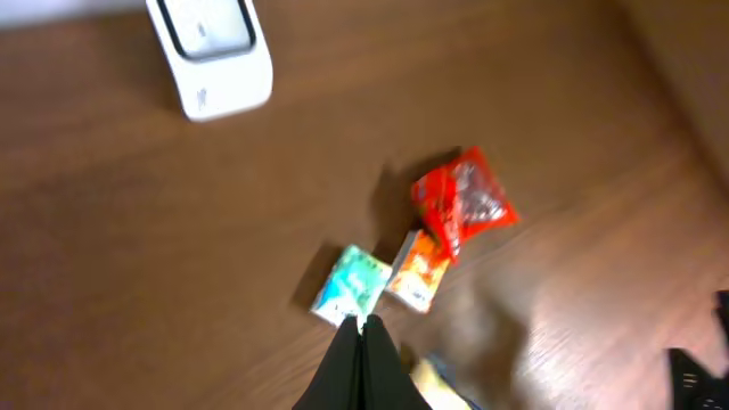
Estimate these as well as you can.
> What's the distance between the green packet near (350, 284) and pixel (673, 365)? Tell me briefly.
roughly 28.4 centimeters
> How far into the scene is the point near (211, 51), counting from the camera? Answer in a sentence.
The camera is 33.0 centimeters from the point near (211, 51).
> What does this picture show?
A blurry view of a brown surface with a few small, colorful, shiny packets, a white object with a dark-outlined panel, and a black gripper at the bottom edge.
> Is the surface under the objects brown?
Yes, the surface is brown.
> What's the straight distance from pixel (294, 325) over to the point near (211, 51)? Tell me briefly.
~26.6 centimeters
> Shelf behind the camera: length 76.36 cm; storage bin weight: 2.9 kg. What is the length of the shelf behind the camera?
76.36 cm
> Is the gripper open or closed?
The gripper looks closed, with its black fingers together.
